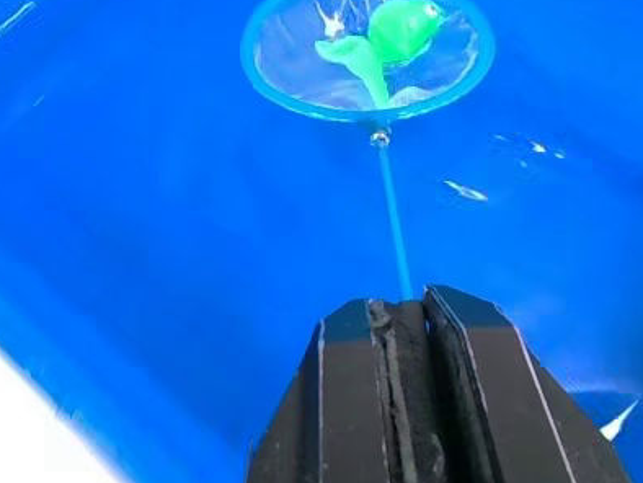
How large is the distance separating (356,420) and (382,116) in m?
0.136

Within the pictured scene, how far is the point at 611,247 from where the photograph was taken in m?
0.195

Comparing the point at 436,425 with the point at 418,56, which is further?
the point at 418,56

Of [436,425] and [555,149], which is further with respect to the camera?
[555,149]

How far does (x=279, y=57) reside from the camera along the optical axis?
197 mm

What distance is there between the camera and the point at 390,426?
2.50 inches

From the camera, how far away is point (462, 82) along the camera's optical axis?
180mm

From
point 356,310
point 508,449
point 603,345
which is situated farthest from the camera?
point 603,345

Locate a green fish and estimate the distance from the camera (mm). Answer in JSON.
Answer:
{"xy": [384, 39], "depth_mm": 195}

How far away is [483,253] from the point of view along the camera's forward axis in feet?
0.657

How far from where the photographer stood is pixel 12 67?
251 millimetres

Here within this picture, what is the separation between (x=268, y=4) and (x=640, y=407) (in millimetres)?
166

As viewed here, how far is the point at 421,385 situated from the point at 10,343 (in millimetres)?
120

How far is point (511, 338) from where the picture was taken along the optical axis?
2.76 inches

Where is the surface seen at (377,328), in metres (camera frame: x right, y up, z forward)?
(0.007, -0.011, 0.079)

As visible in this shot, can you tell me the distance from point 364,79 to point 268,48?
0.032 meters

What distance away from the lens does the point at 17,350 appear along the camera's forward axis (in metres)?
0.155

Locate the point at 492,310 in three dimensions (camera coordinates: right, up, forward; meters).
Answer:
(0.021, -0.009, 0.078)
